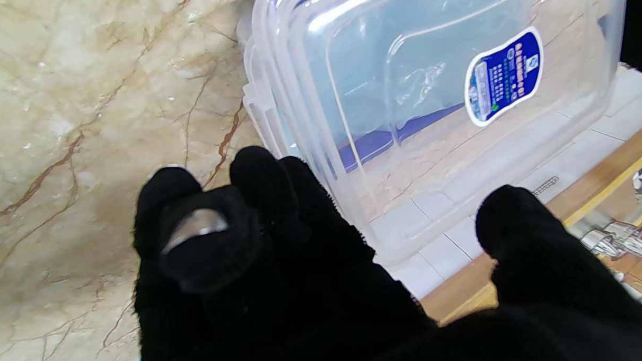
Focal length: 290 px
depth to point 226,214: 81 millimetres.
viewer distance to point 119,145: 189 millimetres.
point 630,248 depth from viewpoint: 348 millimetres.
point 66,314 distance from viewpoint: 254 millimetres.
